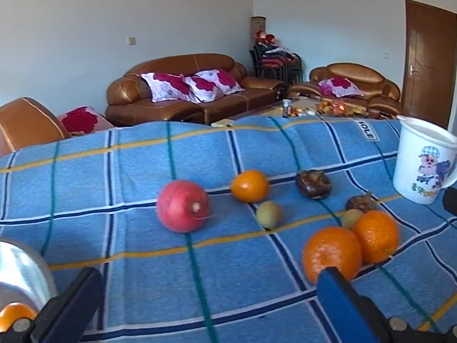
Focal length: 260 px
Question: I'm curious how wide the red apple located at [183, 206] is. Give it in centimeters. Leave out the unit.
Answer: 5.0

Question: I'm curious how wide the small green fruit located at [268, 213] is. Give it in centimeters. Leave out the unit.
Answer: 2.5

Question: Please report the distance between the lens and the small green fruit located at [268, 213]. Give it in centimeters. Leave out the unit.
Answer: 24.0

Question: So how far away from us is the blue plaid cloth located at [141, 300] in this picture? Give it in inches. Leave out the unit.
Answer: 7.0

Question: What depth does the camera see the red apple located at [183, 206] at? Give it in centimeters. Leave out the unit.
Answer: 22.5

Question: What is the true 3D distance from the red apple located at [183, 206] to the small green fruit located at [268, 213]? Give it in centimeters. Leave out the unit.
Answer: 8.1

